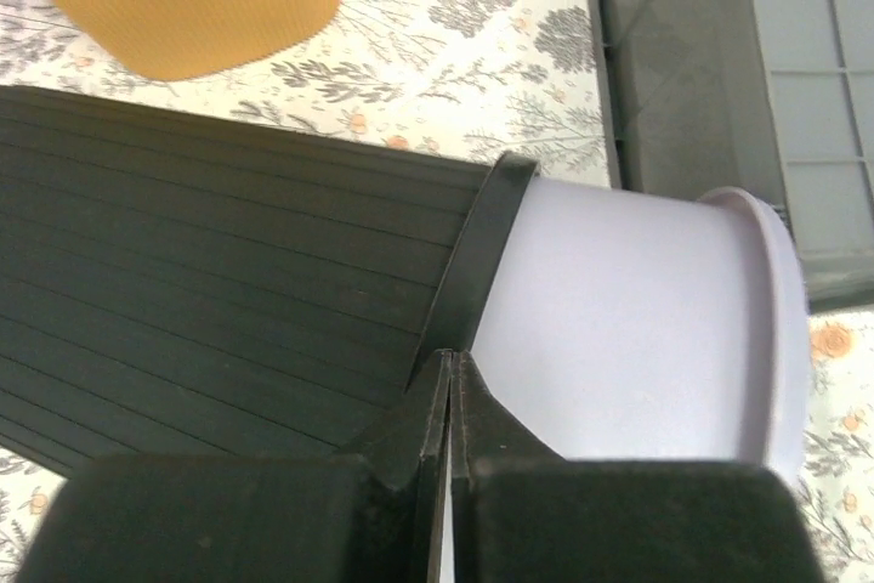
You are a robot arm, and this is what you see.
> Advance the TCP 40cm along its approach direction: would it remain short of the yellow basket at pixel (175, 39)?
no
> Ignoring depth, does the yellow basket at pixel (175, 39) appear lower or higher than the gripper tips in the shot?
higher
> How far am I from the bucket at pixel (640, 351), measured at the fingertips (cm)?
roughly 5.9cm
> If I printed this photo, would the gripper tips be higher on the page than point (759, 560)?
yes
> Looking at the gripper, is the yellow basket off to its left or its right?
left
